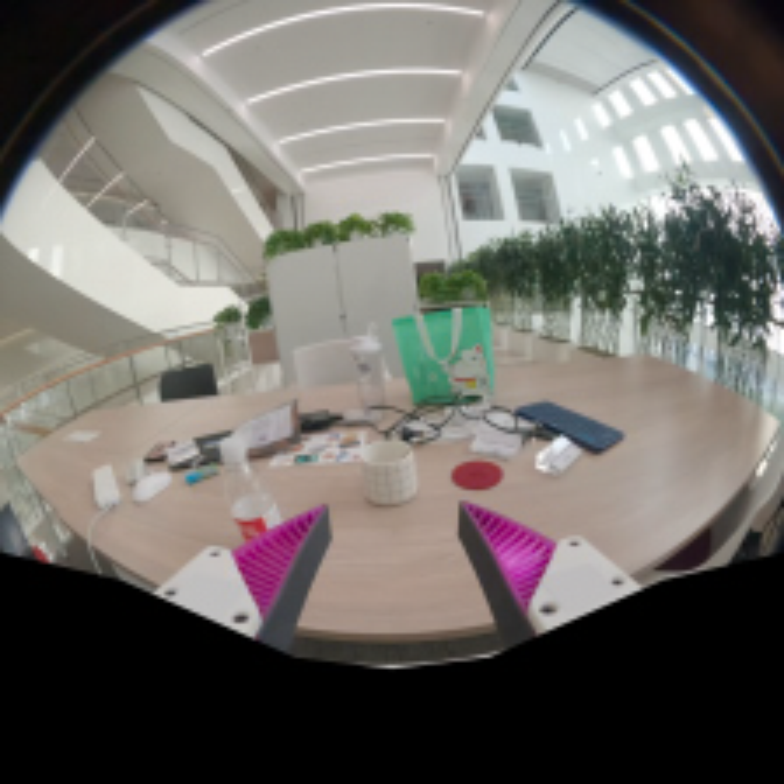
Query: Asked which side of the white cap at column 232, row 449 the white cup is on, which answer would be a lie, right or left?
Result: left
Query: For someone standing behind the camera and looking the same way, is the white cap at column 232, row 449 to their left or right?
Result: left
